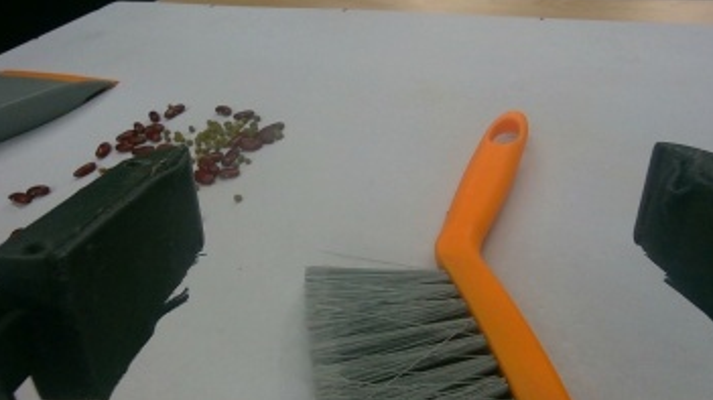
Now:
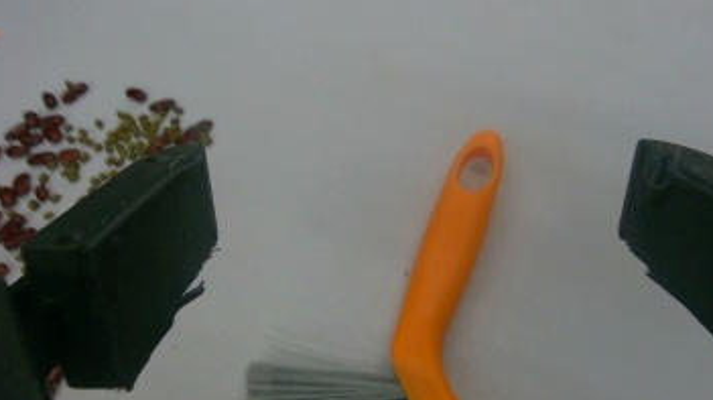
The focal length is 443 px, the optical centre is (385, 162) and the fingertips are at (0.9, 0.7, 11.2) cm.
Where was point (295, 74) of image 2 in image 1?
[353, 92]
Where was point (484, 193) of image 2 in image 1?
[514, 146]
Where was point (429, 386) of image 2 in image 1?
[471, 264]
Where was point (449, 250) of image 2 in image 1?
[485, 178]
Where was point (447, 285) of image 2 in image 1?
[484, 202]
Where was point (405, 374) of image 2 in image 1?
[448, 257]
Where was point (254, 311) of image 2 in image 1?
[311, 239]
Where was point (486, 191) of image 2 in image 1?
[515, 140]
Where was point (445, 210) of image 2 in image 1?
[480, 153]
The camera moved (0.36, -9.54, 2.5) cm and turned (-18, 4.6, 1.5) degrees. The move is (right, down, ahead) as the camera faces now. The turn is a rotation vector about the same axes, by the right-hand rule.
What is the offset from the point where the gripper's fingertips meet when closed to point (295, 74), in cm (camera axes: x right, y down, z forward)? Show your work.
Same point in image 1: (353, 92)
Lens distortion: small
With the camera's turn undone = (353, 92) rotated by (18, -4.6, -1.5) degrees = (307, -64)
Disparity in y = -64 - 74 = -138 px
Pixels from centre = -64 - 162 = -226 px
Depth = (focal length * move down - pixels from centre * move ahead) / disparity = (443 * (-9.54) - (-226) * 2.5) / (-138) = (-4226.22 - (-565)) / (-138) = -3661.22 / (-138) = 26.5 cm
Right of the camera = (x - centre x) * depth / focal length = (295 - 385) * 26.5 / 443 = -5.4 cm
Down from the camera = (y - centre y) * depth / focal length = (74 - 162) * 26.5 / 443 = -5.3 cm
Offset = (right, down, depth) - fingertips = (-5.4, -5.3, 26.5) - (0.9, 0.7, 11.2) = (-6.3, -6.0, 15.3) cm
Would the fingertips close on that exact spot? no
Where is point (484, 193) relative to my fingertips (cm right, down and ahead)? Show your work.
Same point in image 1: (514, 146)
Lens distortion: small
With the camera's turn undone = (514, 146) rotated by (18, -4.6, -1.5) degrees = (481, -1)
Disparity in y = -1 - 193 = -194 px
Pixels from centre = -1 - 162 = -163 px
Depth = (focal length * move down - pixels from centre * move ahead) / disparity = (443 * (-9.54) - (-163) * 2.5) / (-194) = (-4226.22 - (-407.5)) / (-194) = -3818.72 / (-194) = 19.7 cm
Right of the camera = (x - centre x) * depth / focal length = (484 - 385) * 19.7 / 443 = 4.4 cm
Down from the camera = (y - centre y) * depth / focal length = (193 - 162) * 19.7 / 443 = 1.4 cm
Offset = (right, down, depth) - fingertips = (4.4, 1.4, 19.7) - (0.9, 0.7, 11.2) = (3.5, 0.7, 8.5) cm
Would the fingertips close on that exact spot? no
